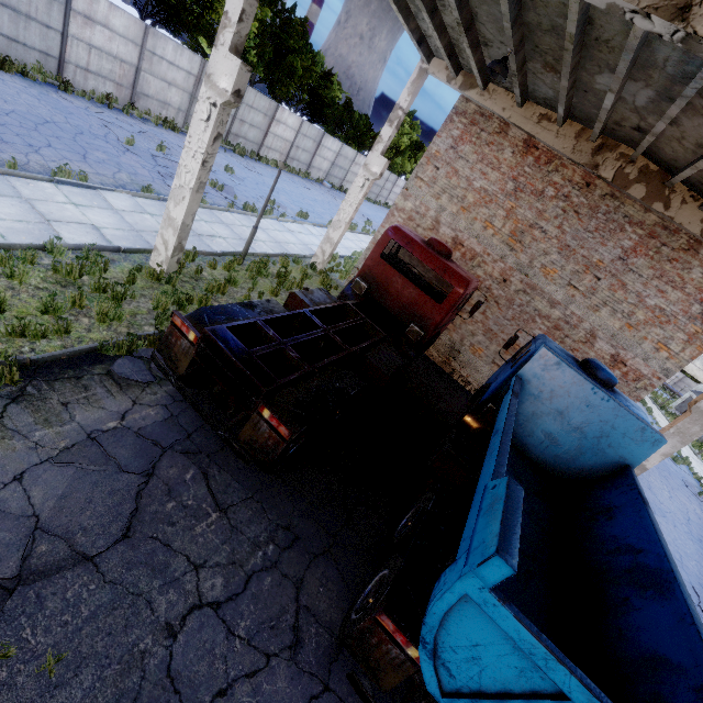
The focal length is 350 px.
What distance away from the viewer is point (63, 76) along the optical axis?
1502cm

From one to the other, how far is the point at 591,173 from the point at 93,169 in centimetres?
1488

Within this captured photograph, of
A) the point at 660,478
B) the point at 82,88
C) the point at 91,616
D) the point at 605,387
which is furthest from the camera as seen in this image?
the point at 660,478

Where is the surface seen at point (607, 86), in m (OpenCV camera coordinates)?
(5.39, -5.58, 7.39)

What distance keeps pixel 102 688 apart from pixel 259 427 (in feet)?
9.73

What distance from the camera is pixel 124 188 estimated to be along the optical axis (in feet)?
36.3

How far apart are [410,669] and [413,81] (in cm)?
1447

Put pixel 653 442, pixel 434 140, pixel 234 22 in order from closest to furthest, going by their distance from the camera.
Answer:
pixel 234 22 → pixel 653 442 → pixel 434 140

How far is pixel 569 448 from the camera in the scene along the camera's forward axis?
24.1ft

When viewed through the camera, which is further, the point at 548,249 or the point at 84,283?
the point at 548,249

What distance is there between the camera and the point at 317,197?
87.2ft

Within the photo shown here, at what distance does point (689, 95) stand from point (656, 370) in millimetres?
7873

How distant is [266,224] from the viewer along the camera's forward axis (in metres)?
15.6

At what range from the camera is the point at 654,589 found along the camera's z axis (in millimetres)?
4543

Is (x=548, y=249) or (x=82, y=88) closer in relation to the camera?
(x=548, y=249)

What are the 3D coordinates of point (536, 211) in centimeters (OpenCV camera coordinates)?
(594, -449, 1128)

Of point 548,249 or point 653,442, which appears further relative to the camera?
point 548,249

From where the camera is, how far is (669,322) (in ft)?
33.9

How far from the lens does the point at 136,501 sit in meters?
4.61

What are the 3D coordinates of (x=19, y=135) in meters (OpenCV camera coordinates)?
(-9.51, -6.18, 10.06)

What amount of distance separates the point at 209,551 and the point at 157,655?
1110 millimetres

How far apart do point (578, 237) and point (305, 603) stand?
12041 millimetres

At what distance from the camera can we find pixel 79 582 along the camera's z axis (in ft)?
12.1
